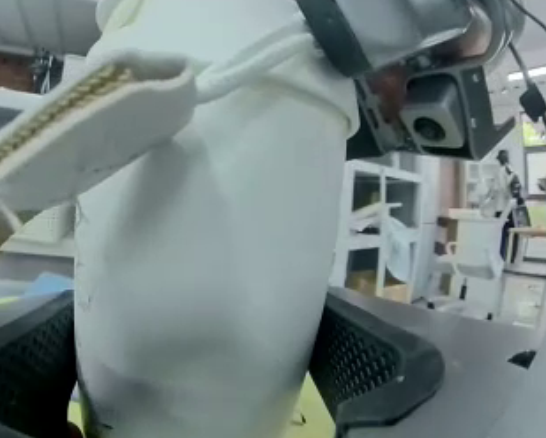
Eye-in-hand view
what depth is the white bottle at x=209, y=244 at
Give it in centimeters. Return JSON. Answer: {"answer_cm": 5.1}
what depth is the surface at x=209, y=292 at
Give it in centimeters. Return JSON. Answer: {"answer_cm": 5.3}
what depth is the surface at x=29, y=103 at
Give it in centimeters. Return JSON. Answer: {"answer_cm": 49.3}
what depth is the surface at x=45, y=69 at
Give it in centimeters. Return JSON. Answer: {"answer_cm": 54.9}
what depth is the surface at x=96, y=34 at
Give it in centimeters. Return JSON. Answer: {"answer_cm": 76.6}
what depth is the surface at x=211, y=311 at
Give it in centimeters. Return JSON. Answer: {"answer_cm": 5.4}
